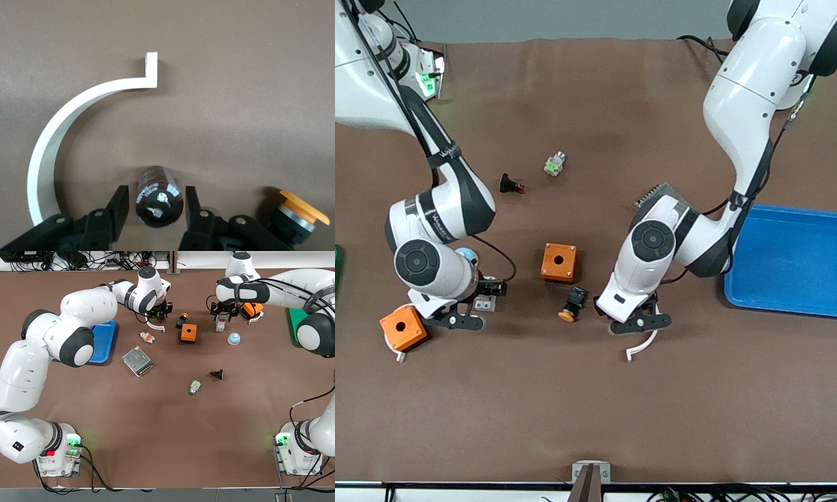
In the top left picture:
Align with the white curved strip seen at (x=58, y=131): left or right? Left.
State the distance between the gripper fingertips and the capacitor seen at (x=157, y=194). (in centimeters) 4.9 centimeters.
